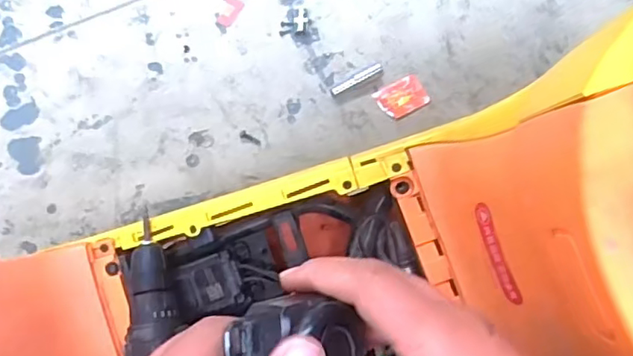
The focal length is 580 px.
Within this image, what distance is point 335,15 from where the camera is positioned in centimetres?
85.6

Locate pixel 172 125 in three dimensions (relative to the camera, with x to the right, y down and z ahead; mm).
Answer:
(-198, -73, 796)

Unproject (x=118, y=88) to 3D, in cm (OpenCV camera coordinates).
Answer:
(-27.8, -12.6, 81.6)

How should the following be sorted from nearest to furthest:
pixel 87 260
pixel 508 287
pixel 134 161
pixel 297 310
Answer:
pixel 297 310 < pixel 508 287 < pixel 87 260 < pixel 134 161

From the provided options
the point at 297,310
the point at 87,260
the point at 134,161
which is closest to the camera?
the point at 297,310

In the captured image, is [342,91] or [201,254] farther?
[342,91]

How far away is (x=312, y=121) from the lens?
0.803 meters

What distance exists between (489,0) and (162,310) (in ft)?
2.132

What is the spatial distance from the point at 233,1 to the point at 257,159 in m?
0.257

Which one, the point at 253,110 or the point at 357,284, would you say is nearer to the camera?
the point at 357,284

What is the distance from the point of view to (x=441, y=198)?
53.1cm

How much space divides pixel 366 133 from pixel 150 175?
0.296m

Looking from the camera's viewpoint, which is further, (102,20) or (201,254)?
(102,20)

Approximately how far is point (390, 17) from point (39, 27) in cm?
51.4

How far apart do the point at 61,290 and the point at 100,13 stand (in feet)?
1.540

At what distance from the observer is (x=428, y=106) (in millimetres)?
811

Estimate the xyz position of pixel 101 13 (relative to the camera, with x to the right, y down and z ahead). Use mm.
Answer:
(-317, -242, 856)

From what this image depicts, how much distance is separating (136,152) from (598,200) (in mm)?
641

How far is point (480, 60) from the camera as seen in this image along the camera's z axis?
84.5 cm

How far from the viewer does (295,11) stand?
2.771 ft

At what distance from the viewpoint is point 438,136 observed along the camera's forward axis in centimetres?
54.0

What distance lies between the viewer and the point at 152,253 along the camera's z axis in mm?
561

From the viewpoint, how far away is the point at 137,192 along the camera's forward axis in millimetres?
764
